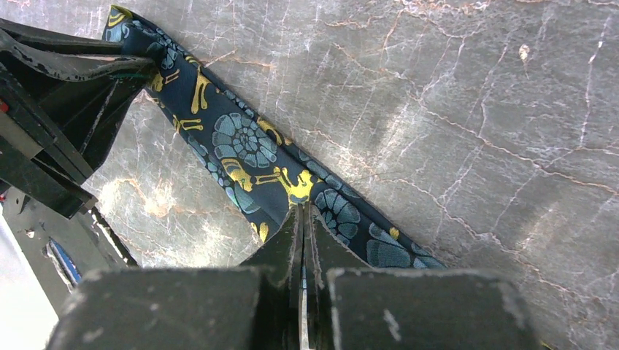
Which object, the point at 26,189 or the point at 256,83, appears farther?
the point at 256,83

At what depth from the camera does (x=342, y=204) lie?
0.472 ft

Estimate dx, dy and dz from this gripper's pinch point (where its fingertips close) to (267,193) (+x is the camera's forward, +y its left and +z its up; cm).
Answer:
(1.3, 1.9, 0.8)

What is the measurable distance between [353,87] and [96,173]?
232 mm

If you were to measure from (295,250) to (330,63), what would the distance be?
0.10m

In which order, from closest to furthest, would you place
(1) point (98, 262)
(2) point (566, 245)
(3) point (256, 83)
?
(2) point (566, 245) → (3) point (256, 83) → (1) point (98, 262)

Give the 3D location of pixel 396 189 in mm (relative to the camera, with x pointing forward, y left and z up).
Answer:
(137, -38, -6)

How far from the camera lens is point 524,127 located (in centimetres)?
11.3

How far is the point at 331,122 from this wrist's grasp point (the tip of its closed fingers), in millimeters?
45

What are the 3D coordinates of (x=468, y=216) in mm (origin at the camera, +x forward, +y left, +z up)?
(123, -63, -16)

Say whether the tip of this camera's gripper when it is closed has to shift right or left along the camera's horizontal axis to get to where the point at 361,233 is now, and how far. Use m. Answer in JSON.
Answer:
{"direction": "right", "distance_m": 0.025}

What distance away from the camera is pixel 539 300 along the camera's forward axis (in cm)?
11.2

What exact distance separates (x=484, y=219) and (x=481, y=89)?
50 millimetres

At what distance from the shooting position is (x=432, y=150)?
0.424 ft

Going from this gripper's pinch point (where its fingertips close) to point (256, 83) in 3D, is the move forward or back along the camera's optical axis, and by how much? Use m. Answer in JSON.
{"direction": "forward", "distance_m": 0.025}

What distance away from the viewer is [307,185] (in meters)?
0.15

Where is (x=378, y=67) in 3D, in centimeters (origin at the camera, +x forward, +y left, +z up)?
(14.0, -3.1, 4.8)

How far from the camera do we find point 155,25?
0.21 meters

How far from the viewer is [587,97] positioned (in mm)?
104

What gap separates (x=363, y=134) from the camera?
5.66 inches

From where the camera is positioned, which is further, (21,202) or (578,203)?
(21,202)

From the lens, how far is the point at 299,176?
155 mm

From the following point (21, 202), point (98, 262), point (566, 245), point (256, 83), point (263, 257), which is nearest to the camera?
point (263, 257)

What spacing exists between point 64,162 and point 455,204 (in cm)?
17.3

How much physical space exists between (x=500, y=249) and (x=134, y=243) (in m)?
0.24

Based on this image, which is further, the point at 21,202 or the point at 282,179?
the point at 21,202

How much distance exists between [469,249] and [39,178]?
173mm
